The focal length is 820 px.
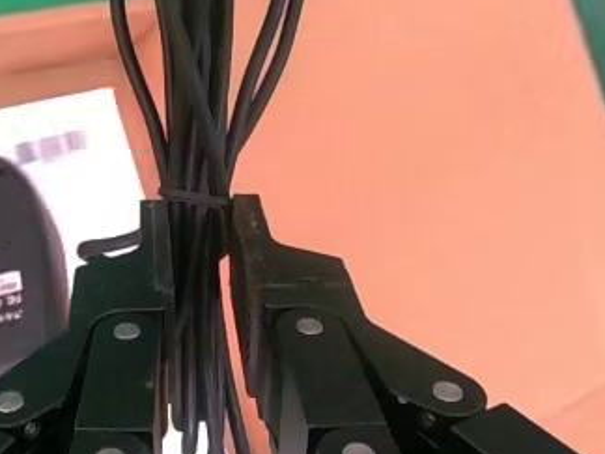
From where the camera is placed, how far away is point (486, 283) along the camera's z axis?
403mm

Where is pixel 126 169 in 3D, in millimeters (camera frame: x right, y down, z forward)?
(-80, -26, 360)

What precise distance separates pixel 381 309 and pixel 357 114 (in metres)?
0.089

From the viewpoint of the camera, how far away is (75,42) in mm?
331

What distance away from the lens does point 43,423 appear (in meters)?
0.095

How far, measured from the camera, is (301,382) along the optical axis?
0.102 meters

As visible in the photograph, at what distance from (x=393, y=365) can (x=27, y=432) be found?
4.8 cm

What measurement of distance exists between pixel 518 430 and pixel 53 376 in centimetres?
5.6

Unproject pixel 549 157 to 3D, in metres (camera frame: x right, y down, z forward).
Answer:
(0.124, -0.036, 0.450)

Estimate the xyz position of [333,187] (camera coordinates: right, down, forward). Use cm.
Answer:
(1.2, -1.7, 36.4)

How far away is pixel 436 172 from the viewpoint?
39.9cm

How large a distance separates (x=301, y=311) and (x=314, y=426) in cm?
2.7

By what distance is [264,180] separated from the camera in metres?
0.346

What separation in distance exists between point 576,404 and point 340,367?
351mm

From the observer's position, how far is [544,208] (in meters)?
0.439

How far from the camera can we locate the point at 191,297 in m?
0.151

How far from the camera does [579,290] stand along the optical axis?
0.443m

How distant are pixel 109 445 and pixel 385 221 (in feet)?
0.962
